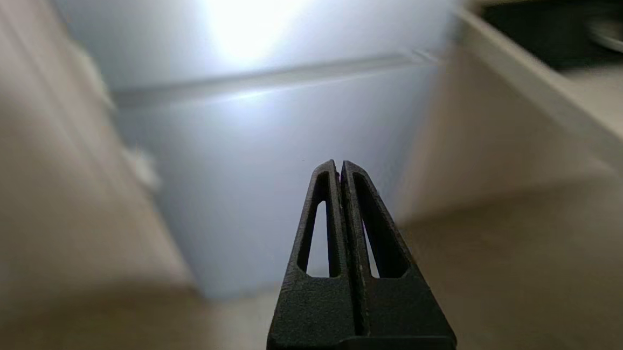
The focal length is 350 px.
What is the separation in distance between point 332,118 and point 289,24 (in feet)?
0.687

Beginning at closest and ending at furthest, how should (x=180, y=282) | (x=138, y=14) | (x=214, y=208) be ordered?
1. (x=138, y=14)
2. (x=214, y=208)
3. (x=180, y=282)

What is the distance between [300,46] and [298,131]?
173 millimetres

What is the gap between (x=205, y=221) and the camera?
79.1 cm

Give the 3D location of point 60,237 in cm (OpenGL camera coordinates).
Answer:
(-60.1, -14.9, -82.5)

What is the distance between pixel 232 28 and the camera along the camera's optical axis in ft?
1.651

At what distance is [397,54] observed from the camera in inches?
23.73

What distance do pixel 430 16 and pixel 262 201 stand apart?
19.44 inches

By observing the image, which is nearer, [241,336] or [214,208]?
[214,208]

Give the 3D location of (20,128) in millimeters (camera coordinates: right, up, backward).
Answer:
(-516, 82, -615)

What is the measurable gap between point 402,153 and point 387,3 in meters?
0.359

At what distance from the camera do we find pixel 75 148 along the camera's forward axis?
675mm

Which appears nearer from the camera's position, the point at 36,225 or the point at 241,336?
the point at 36,225

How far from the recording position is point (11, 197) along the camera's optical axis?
70.8cm

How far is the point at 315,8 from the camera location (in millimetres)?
512

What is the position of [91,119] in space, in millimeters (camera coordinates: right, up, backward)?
(-407, 102, -643)

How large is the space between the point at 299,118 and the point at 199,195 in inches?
10.60

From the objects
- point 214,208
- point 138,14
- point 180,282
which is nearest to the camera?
point 138,14

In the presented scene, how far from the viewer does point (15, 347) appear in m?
1.061

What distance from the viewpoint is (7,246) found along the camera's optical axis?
0.797m

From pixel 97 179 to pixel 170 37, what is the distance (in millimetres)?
416

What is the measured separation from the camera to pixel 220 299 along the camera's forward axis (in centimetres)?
106.7
